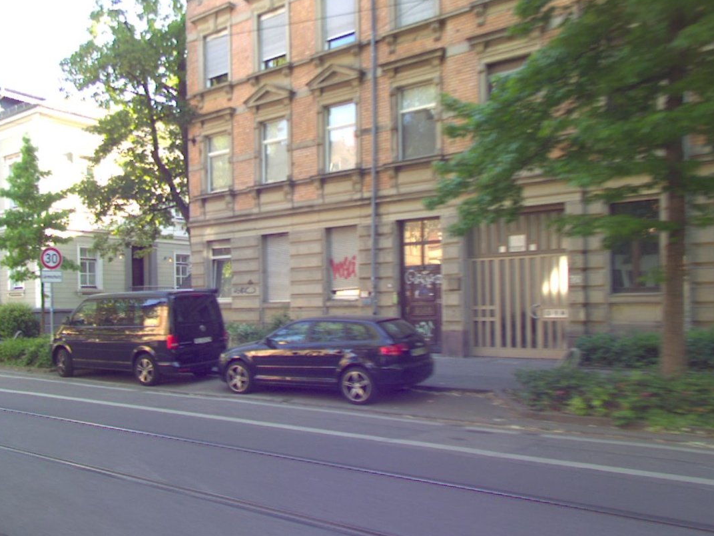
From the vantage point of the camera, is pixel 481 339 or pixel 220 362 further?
pixel 481 339

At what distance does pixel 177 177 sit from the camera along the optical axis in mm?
25200

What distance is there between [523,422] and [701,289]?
22.9 ft

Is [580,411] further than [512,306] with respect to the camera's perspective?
No

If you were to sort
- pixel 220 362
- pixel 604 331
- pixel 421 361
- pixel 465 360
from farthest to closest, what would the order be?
1. pixel 465 360
2. pixel 604 331
3. pixel 220 362
4. pixel 421 361

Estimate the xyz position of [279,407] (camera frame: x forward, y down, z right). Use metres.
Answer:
(10.74, 2.20, -1.27)

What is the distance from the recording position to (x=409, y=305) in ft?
60.2

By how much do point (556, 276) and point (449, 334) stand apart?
2816mm

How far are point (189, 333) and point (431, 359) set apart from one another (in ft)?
16.7

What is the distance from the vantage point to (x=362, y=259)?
1871cm

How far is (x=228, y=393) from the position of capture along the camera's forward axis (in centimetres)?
1261

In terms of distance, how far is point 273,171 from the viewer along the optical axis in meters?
20.8

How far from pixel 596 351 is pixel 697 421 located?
586 centimetres

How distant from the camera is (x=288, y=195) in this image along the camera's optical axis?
20040 mm

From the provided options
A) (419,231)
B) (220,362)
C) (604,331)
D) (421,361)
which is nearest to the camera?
(421,361)

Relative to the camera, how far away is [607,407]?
9524 millimetres

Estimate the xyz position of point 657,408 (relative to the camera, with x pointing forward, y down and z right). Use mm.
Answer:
(9297, 1775, 3803)

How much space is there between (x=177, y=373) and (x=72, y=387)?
243 centimetres

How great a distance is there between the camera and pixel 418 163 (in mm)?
17895

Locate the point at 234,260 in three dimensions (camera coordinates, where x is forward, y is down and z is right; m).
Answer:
(21.12, -0.25, -3.93)

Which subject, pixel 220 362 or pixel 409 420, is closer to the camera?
pixel 409 420

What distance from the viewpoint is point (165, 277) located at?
109 feet

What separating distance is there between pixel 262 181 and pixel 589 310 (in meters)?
10.2
